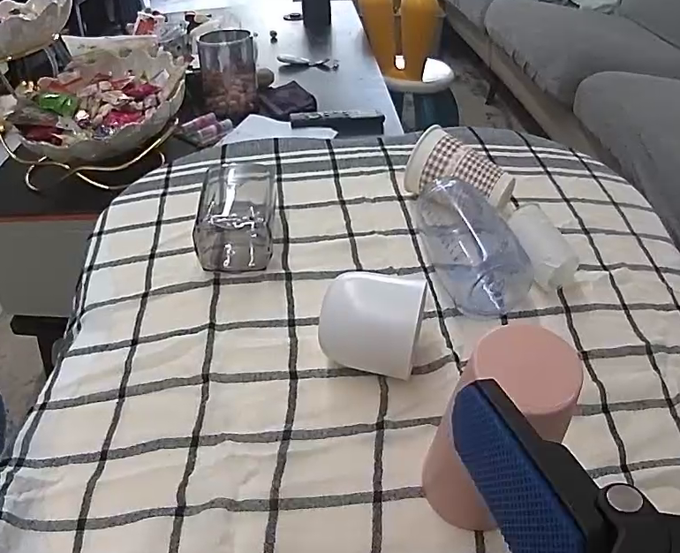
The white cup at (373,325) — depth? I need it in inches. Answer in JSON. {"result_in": 13.4}
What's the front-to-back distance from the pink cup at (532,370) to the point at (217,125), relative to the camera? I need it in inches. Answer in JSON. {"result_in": 23.5}
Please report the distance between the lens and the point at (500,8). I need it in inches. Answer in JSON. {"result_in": 63.9}
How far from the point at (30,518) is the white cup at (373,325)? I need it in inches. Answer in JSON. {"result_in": 9.7}
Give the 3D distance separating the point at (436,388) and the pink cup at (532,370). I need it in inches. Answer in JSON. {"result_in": 5.1}
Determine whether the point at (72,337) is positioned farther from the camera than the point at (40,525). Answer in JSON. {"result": true}
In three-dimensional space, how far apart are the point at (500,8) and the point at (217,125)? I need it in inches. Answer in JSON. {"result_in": 49.9}
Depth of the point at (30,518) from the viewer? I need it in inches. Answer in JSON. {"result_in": 10.5}
